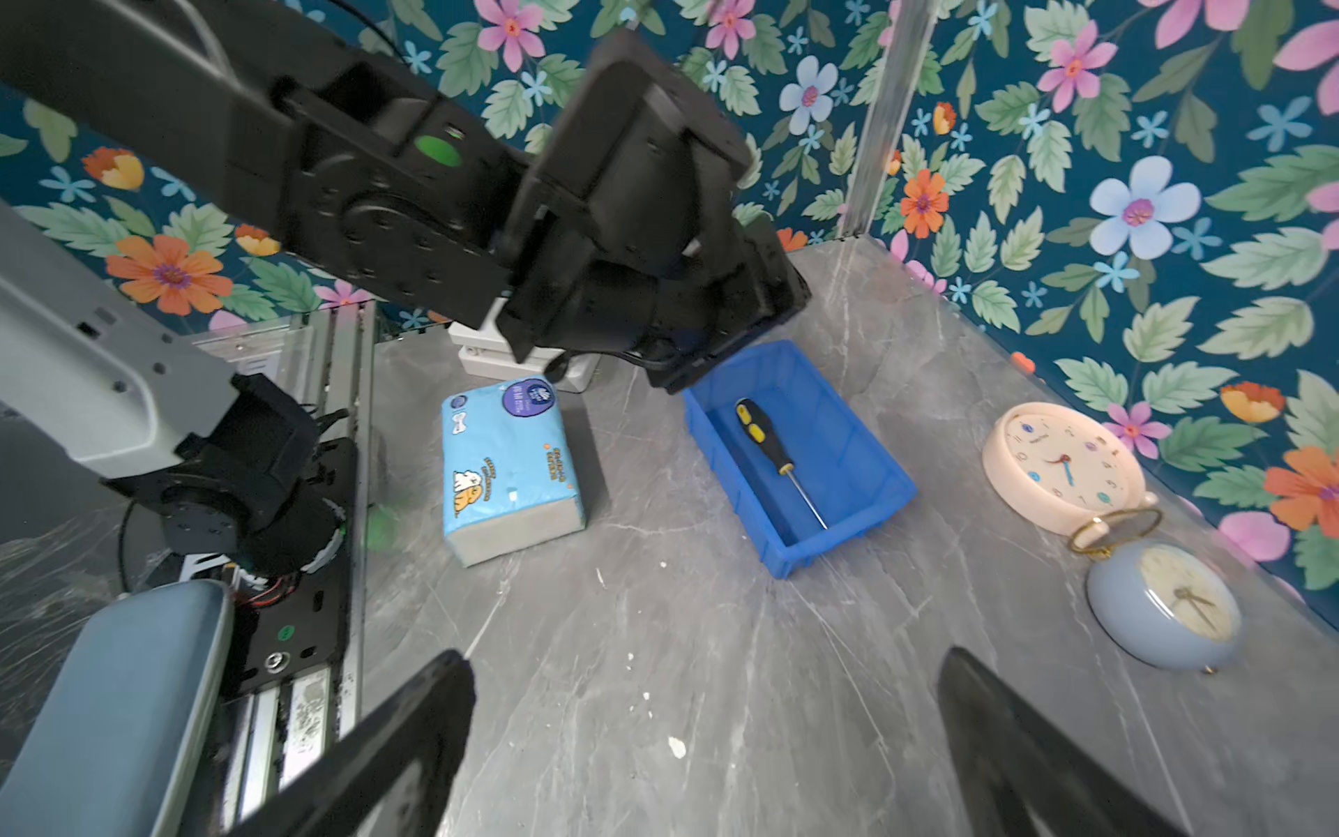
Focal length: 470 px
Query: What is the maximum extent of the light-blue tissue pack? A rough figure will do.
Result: Around 14 centimeters
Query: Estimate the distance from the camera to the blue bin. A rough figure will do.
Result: Around 39 centimeters
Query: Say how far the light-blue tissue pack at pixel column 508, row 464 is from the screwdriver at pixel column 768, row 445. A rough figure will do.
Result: Around 23 centimeters
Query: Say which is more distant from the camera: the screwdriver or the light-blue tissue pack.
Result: The screwdriver
